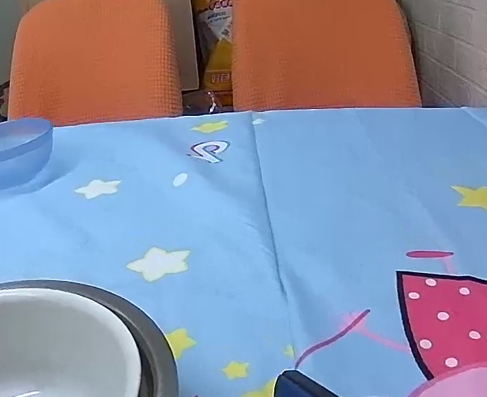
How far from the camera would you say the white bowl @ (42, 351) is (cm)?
18.7 cm
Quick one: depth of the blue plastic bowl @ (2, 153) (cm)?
39.6 cm
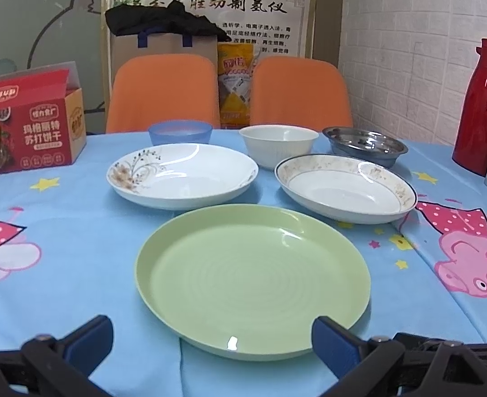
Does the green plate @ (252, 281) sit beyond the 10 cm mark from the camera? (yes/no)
yes
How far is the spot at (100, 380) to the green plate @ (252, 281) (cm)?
13.9 cm
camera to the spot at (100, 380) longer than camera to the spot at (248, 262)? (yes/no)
no
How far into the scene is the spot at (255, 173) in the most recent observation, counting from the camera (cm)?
39.1 cm
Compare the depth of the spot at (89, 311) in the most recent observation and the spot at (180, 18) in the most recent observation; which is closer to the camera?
the spot at (89, 311) in the most recent observation
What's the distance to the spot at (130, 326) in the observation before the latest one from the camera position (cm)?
16.9 cm
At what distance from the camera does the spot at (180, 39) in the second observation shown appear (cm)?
121.8 cm
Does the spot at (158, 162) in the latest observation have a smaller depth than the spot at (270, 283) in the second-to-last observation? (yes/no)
no
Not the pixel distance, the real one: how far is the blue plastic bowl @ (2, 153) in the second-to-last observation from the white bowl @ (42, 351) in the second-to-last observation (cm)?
26.2 cm
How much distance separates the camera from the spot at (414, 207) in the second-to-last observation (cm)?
36.5 cm
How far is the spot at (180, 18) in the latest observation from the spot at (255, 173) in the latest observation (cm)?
109.5 cm
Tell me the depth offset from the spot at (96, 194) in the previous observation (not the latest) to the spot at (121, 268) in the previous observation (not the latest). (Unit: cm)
-9.9 cm
